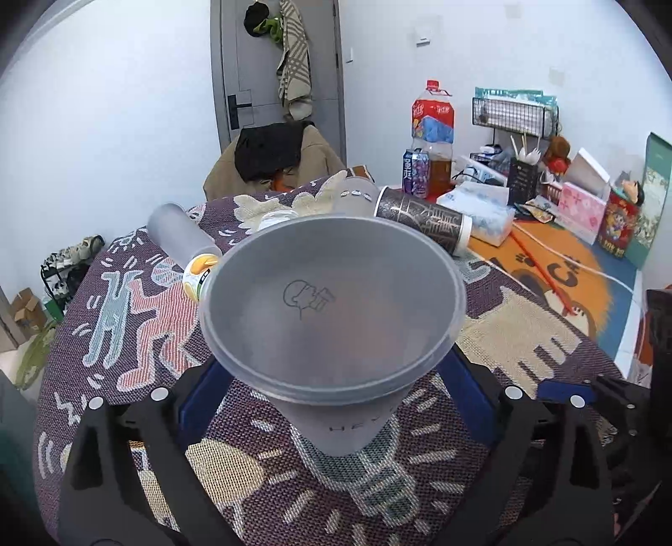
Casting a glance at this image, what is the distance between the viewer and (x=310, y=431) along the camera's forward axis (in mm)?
90

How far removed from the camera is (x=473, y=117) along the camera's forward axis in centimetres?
63.0

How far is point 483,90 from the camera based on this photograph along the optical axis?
0.611 m

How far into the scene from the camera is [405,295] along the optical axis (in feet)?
0.348

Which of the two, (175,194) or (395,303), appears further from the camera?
(175,194)

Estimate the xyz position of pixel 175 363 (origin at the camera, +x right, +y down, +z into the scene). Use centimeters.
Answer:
(-16.5, 9.7, 21.7)

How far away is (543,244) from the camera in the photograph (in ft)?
1.286

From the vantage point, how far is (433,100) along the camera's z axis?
0.487 metres

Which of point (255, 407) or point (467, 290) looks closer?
point (255, 407)

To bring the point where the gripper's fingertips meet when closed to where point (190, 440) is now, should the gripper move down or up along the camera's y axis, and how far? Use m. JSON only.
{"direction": "down", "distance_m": 0.023}

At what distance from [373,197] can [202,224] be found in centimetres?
33.5

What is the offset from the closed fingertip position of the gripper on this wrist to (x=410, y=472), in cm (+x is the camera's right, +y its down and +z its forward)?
(5.4, 11.0, 0.6)

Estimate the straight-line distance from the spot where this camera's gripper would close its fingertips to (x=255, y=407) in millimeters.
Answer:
117

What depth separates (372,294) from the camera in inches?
4.66

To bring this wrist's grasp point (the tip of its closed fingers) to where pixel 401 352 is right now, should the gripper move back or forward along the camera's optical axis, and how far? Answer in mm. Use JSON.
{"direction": "back", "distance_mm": 23}

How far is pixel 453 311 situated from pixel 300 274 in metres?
0.071

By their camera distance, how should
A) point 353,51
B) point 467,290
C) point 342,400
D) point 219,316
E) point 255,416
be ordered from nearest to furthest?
point 342,400 < point 219,316 < point 255,416 < point 467,290 < point 353,51

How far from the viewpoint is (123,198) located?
1.245 metres

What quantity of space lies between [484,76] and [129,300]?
3.958 ft

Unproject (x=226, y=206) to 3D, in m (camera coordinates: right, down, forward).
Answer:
(-0.227, -0.131, 0.493)

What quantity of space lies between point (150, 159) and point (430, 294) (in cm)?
181.8

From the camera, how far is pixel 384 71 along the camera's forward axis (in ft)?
3.664

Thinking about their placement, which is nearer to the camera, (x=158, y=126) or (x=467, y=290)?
(x=467, y=290)

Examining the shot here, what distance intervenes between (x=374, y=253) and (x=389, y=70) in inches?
57.75

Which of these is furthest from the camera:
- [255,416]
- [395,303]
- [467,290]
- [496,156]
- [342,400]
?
[496,156]

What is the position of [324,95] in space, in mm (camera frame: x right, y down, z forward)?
(-83, -1218, 1515)

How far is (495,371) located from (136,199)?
1933 mm
